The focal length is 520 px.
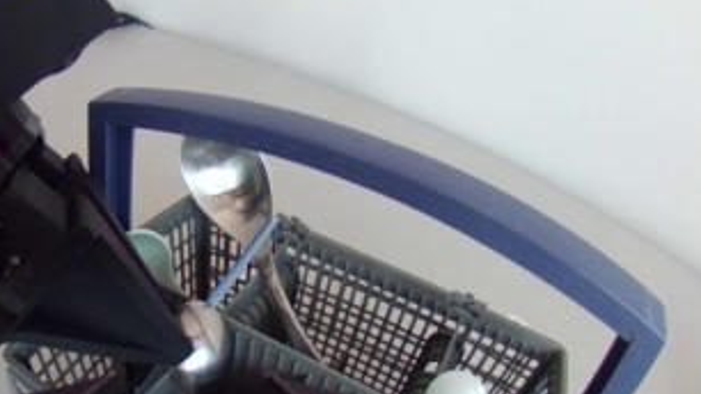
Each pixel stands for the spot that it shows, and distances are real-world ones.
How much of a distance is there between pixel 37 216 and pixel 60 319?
53 mm

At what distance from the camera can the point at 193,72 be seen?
27.98 inches

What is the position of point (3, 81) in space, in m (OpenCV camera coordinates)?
(-0.092, -0.035, 0.118)

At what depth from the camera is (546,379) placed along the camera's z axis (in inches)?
9.33

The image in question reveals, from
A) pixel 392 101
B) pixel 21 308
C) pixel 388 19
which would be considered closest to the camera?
pixel 21 308

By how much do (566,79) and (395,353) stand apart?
452 millimetres

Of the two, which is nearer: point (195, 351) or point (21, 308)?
point (21, 308)

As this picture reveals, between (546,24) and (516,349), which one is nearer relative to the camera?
(516,349)

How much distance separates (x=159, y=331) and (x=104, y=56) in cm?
69.4

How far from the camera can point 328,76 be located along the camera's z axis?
0.751 meters

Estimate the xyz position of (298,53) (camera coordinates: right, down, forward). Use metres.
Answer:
(-0.069, -0.213, 0.758)

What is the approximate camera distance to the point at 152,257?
0.225 metres

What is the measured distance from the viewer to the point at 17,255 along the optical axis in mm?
126

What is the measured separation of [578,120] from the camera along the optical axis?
0.597 m

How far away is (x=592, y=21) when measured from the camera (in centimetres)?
53.9

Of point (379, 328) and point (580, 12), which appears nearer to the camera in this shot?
point (379, 328)

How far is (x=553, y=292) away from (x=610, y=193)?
0.225 meters

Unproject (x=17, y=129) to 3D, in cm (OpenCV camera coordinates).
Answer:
(-9.2, -2.1, 12.4)

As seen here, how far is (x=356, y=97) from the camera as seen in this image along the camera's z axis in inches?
28.30

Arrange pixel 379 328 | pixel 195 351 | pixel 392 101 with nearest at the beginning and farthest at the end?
1. pixel 195 351
2. pixel 379 328
3. pixel 392 101

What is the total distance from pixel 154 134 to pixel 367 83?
312 mm

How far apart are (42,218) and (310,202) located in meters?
0.378

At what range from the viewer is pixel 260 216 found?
25.3 centimetres
